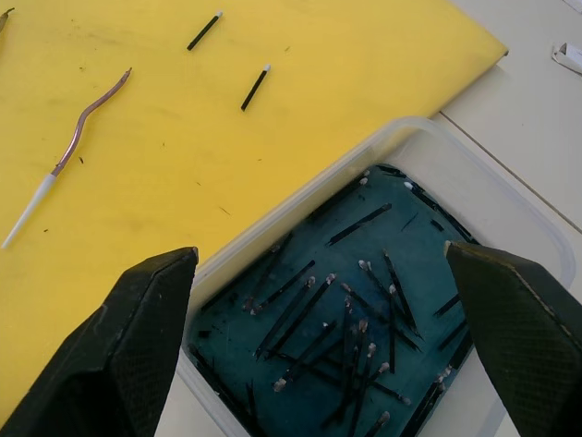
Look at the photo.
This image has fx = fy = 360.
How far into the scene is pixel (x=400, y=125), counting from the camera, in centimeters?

Its depth is about 22.2 centimeters.

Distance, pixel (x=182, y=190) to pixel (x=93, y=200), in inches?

It's about 2.0 inches.

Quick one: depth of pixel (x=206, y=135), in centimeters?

Depth: 24.5 centimeters.

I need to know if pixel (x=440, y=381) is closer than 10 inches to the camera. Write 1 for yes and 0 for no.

1

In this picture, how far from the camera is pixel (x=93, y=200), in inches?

Depth: 8.2 inches.

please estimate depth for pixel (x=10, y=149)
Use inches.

Somewhere near 8.2 inches.

